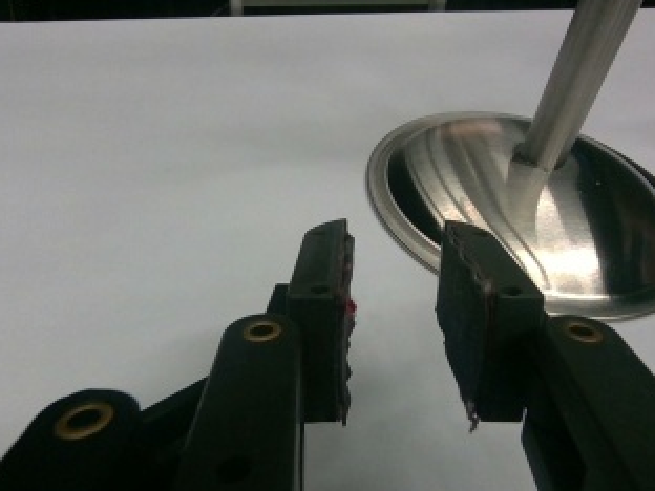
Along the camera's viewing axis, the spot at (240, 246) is 173 millimeters out.
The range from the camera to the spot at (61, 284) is 156 millimeters.
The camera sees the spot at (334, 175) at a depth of 209 millimeters.
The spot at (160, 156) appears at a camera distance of 213 millimeters.
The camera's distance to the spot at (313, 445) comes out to 120 millimeters.
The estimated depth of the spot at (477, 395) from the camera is 79 millimeters.
